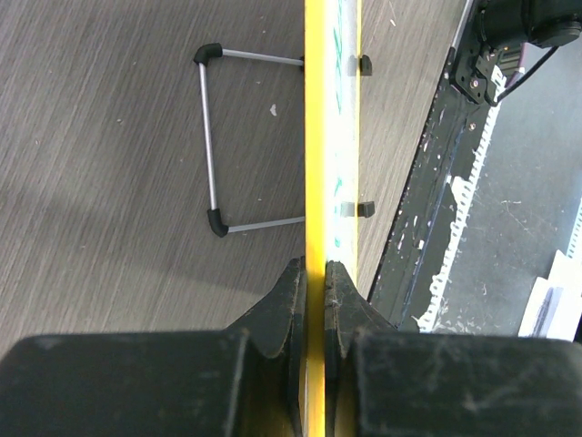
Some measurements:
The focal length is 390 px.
Query: If I drew a straight line from the spot at pixel (x=268, y=208) to the spot at pixel (x=563, y=137), how long would it be in m? Number only.
Result: 0.588
Query: Along the viewing direction, how far away is the spot at pixel (x=301, y=78) in m? Number only.
Result: 0.374
Query: Distance of the spot at pixel (x=246, y=165) from the lens in m? Number only.
Result: 0.355
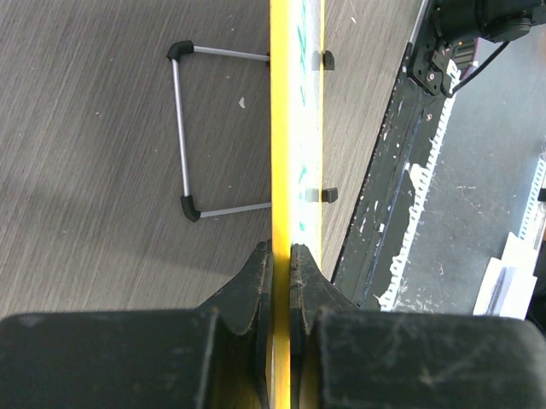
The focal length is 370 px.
Query: If I drew a straight line from the spot at pixel (x=478, y=48) to the spot at pixel (x=137, y=126), how long would it be in m? Number only.
Result: 0.530
Query: Along the viewing direction, how far away is the spot at pixel (x=478, y=48) in m? Number only.
Result: 0.561
Query: Distance of the spot at pixel (x=447, y=256) from the lens in m? Number only.
Result: 0.588
